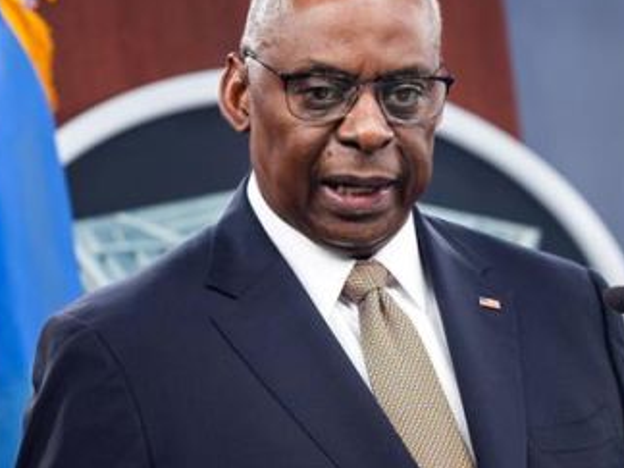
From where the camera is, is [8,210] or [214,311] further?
[8,210]

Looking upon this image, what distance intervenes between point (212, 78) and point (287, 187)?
197 inches

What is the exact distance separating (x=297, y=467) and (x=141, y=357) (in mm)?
268

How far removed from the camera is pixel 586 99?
12.5m

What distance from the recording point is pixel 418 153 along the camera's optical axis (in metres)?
6.30

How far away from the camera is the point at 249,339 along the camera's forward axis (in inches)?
232

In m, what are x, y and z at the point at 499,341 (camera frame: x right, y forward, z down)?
(0.24, 6.09, 0.14)

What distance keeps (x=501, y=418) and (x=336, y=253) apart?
1.60 ft

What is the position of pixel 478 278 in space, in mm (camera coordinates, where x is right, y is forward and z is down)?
(223, 6280, 59)

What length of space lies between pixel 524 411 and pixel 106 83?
217 inches

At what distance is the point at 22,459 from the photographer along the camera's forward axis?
5814 mm

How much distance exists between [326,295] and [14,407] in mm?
3624

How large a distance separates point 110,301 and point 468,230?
2.38ft

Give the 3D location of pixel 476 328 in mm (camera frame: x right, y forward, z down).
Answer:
(213, 6080, 122)

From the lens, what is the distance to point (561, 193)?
11.8 meters

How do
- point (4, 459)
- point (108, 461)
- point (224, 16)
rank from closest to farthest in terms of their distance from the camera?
point (108, 461)
point (4, 459)
point (224, 16)

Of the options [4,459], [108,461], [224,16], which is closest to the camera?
[108,461]

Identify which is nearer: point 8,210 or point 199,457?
point 199,457

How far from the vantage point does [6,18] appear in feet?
33.7

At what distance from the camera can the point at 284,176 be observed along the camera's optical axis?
6281mm

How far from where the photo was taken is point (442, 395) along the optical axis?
5910 millimetres

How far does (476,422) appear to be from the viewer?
5.81 meters

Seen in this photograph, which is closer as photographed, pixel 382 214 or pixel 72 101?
pixel 382 214
